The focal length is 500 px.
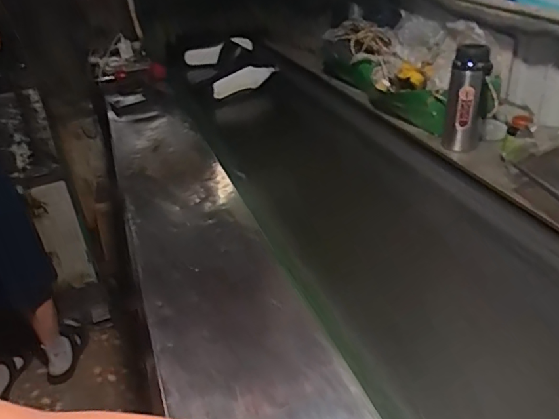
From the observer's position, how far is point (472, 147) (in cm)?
116.4

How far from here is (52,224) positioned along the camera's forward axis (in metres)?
1.758

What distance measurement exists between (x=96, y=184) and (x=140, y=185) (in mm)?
1018

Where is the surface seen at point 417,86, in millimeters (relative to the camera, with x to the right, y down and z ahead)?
(345, -310, 1277)

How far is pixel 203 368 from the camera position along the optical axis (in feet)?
2.142

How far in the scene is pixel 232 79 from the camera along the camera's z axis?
5.345ft

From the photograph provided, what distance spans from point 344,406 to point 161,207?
565 mm

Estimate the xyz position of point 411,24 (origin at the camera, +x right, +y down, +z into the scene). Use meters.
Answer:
(0.380, -0.537, 1.473)

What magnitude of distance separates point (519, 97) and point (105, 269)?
161.4cm

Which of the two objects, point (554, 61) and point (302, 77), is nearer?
point (554, 61)

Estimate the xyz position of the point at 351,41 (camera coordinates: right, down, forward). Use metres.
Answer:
(0.219, -0.512, 1.539)

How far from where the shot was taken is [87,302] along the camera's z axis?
185.6cm

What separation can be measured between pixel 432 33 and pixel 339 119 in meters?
0.546

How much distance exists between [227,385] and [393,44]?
1190 mm

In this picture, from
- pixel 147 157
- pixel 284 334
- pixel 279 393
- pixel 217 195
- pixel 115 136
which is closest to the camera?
pixel 279 393

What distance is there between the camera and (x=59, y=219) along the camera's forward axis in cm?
174.9

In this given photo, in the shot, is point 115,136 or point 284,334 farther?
point 115,136

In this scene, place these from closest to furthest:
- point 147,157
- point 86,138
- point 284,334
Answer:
point 284,334 → point 147,157 → point 86,138

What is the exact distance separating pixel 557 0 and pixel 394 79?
1.363 ft

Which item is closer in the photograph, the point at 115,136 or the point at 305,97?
the point at 115,136

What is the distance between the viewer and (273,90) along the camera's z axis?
1.751 m

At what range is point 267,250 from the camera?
3.033ft

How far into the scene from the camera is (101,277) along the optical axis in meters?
2.052
